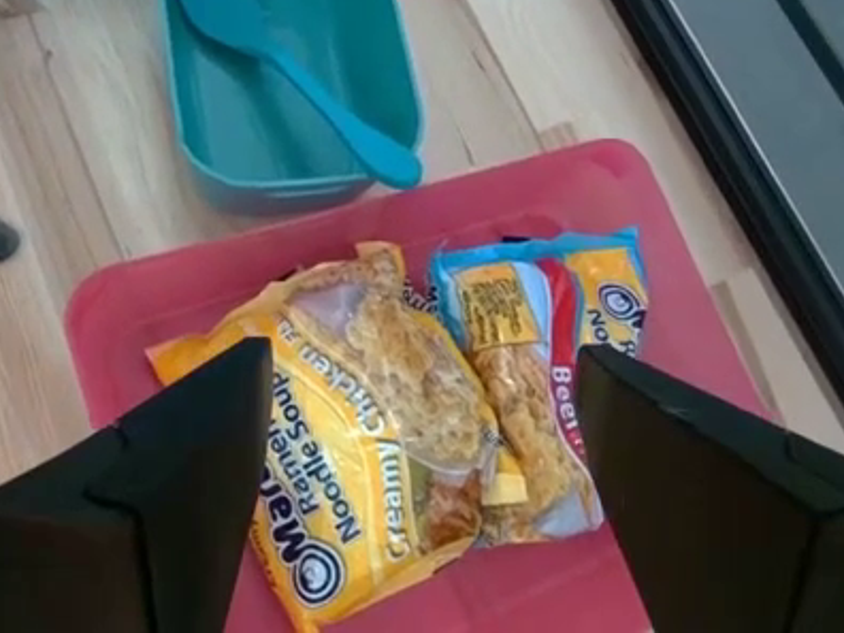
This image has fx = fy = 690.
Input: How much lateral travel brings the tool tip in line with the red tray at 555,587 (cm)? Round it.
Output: Right: 8 cm.
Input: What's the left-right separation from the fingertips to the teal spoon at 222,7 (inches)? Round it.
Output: Left: 3 in.
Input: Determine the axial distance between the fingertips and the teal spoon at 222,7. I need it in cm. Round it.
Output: 28 cm.
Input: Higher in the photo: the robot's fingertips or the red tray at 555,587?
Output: The robot's fingertips.
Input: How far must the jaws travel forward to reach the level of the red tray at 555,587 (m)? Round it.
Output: 0.14 m.
